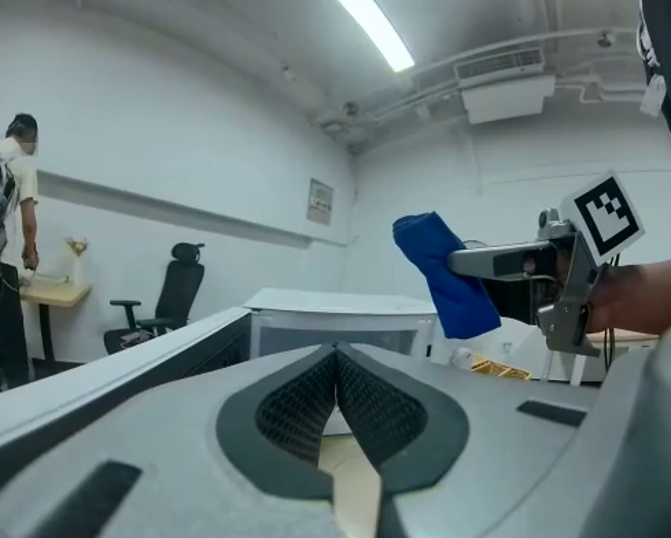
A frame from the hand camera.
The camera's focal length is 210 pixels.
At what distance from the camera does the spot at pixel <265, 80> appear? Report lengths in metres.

roughly 1.678 metres

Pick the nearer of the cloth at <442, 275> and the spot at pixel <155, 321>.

the cloth at <442, 275>

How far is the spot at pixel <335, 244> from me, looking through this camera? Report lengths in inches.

roughly 116.5 inches

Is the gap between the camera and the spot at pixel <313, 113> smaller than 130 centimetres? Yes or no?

no

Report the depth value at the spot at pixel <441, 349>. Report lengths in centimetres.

roughly 37.2 centimetres

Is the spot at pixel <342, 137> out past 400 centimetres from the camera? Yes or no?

no

